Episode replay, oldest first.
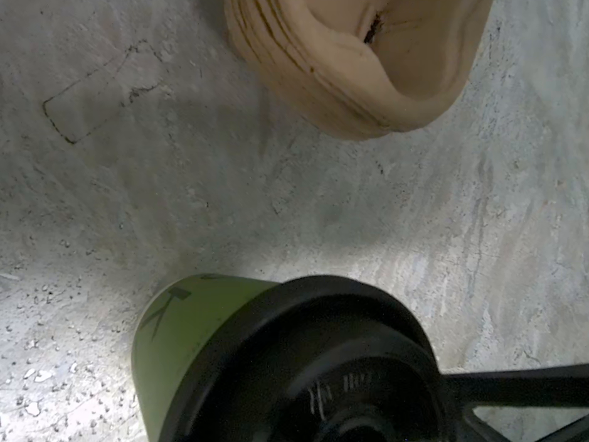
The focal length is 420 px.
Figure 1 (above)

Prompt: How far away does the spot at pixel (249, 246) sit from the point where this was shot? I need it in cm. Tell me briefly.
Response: 22.2 cm or so.

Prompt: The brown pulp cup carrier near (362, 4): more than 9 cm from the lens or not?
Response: yes

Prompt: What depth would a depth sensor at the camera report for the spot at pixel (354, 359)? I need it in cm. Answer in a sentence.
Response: The camera is 10.6 cm from the spot at pixel (354, 359).

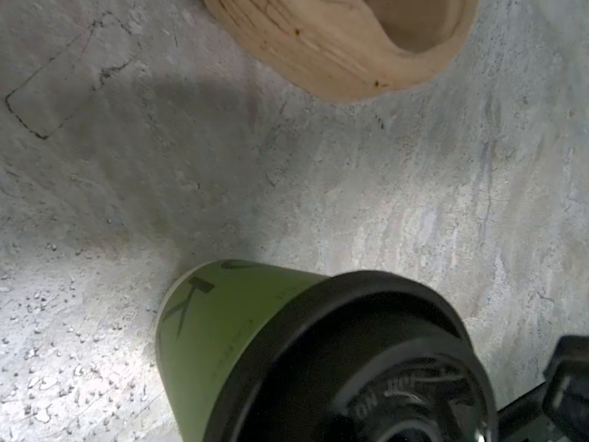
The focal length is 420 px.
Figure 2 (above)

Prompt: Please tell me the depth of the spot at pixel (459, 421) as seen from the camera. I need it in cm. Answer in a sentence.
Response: It's 11.2 cm away.

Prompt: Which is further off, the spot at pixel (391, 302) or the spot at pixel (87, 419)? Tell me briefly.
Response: Probably the spot at pixel (87, 419).

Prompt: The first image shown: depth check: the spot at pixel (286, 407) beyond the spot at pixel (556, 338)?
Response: no

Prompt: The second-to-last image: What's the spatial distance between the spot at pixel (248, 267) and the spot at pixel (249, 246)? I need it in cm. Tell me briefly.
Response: Roughly 1.0 cm in a straight line.

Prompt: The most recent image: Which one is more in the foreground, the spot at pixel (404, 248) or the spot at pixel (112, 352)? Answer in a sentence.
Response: The spot at pixel (112, 352) is nearer.

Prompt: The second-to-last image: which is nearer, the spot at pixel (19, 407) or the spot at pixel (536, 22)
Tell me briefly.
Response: The spot at pixel (19, 407), by the look of it.

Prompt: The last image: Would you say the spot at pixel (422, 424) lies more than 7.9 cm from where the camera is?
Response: yes

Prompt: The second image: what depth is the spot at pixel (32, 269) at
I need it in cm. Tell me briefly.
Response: Close to 16.3 cm.

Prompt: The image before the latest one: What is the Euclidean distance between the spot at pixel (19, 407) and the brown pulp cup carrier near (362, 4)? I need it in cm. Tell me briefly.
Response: Looks like 22.7 cm.

